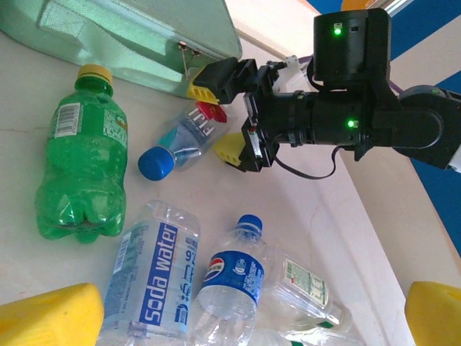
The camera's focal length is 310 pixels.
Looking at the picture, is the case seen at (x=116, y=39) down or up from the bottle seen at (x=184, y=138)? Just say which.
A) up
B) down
A) up
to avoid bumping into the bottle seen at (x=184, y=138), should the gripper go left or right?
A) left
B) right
B) right
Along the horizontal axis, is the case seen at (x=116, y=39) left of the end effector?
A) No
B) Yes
B) Yes
